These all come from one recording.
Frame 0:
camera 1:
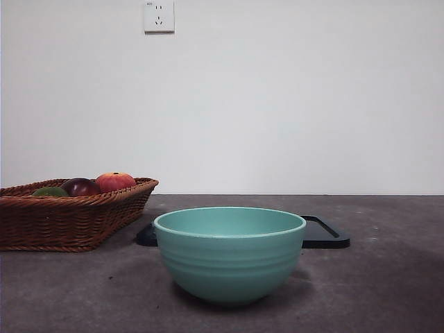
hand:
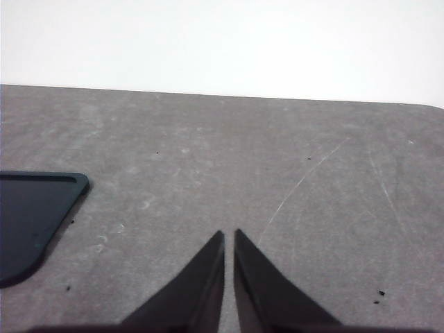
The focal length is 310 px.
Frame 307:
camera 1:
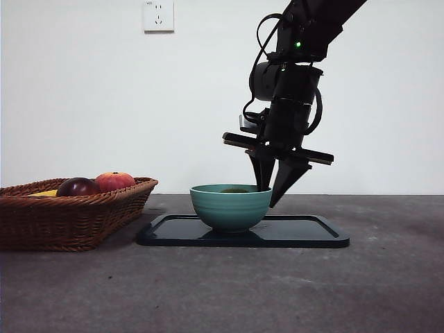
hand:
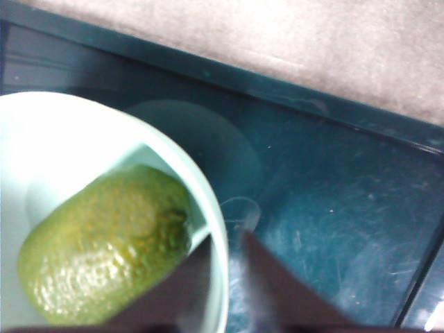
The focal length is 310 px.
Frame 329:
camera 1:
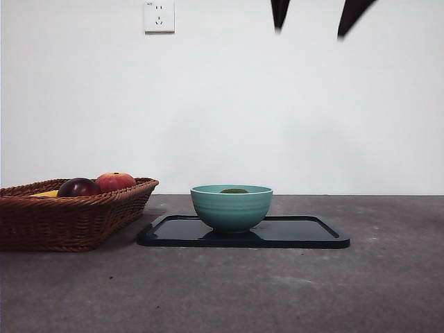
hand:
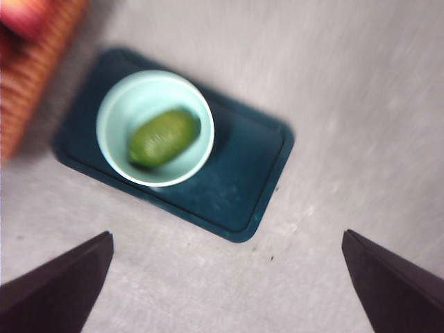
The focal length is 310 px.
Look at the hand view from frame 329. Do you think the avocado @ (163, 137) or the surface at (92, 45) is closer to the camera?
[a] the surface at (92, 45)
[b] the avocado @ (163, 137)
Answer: [b]
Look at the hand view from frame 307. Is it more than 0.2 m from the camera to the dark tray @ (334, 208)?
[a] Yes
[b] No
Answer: [b]
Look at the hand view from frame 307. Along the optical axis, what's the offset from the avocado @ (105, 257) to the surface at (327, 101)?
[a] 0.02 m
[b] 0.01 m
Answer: [a]
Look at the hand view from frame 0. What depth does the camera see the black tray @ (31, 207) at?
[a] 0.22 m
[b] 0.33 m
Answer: [b]
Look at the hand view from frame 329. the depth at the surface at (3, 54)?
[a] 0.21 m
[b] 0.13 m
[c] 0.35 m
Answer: [c]
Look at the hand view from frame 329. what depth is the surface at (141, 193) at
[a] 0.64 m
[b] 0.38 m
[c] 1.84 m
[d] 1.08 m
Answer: [b]
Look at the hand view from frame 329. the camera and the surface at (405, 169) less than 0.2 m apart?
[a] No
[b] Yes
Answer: [a]
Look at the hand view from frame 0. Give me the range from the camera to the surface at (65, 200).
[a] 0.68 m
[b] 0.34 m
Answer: [b]
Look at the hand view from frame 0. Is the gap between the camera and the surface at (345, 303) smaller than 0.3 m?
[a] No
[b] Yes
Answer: [b]
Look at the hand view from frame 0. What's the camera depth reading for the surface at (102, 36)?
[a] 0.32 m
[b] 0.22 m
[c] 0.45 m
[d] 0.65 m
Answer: [d]
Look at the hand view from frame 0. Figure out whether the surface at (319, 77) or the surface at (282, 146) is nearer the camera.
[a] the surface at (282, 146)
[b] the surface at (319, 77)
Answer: [a]
